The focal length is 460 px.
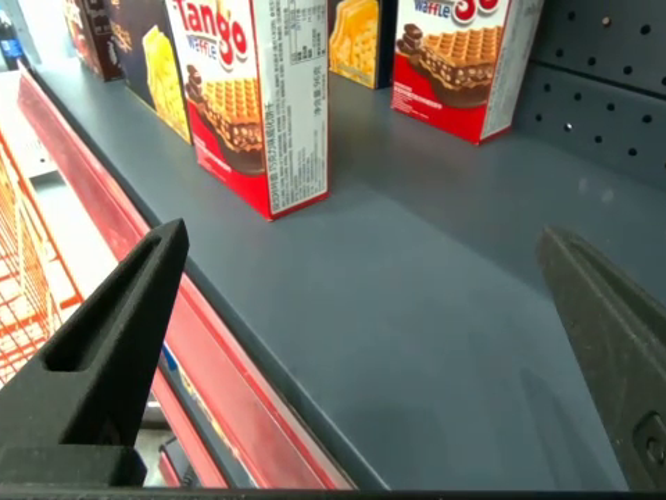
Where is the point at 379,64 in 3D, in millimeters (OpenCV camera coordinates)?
(44, -174, 425)

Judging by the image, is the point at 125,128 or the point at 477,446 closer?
the point at 477,446

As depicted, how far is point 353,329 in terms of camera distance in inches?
8.42

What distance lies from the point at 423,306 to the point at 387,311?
18 mm

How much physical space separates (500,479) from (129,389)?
138 millimetres

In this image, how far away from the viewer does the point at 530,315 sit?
0.22m

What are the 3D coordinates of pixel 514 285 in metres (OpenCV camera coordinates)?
(0.095, 0.018, 0.237)

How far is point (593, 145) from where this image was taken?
0.33m

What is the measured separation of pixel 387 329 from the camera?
0.702 feet

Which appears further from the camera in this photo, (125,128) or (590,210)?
(125,128)

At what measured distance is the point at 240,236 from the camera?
0.872 ft

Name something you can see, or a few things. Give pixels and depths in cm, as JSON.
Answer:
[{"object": "Tango waffle box", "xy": [250, 96], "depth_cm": 23.4}, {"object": "shelf", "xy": [447, 320], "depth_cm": 21.9}]

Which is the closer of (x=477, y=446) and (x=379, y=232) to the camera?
(x=477, y=446)

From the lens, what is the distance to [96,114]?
15.70 inches

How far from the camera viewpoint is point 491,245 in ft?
0.85

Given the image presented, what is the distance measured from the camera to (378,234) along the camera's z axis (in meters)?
0.27

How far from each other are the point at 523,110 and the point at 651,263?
0.525 feet

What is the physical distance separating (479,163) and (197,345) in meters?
0.23
